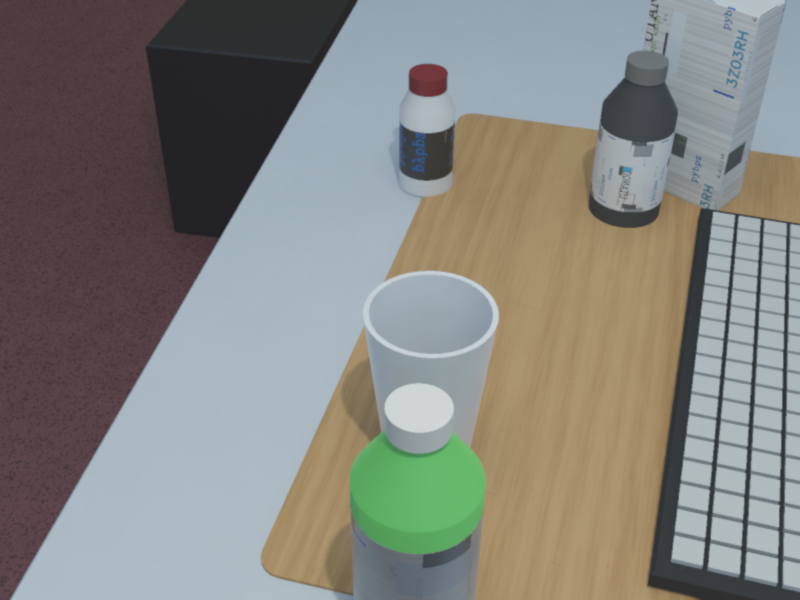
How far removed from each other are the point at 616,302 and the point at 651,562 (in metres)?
0.233

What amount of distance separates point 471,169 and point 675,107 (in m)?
0.182

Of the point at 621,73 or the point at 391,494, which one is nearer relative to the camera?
the point at 391,494

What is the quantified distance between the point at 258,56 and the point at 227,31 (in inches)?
4.31

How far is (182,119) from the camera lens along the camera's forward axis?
1.866 meters

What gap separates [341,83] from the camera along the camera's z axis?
40.04 inches

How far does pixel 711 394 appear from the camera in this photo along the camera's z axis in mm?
662

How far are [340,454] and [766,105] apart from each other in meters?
0.577

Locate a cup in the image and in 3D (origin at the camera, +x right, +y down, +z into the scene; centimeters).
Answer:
(432,328), at (1.9, 1.7, 62.7)

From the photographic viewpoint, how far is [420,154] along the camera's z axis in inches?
33.02

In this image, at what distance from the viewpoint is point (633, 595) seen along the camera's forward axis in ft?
1.862

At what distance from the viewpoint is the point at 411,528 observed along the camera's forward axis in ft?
1.536

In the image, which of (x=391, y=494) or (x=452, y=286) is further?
(x=452, y=286)

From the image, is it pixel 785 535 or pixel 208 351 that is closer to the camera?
pixel 785 535

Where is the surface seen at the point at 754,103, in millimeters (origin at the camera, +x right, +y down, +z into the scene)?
(267, -148, 804)

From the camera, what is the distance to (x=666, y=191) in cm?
86.8

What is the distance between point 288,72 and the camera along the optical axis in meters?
1.764

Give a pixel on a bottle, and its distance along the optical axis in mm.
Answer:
[416, 504], 467 mm

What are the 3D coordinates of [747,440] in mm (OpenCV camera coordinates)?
(206, 83, 632)
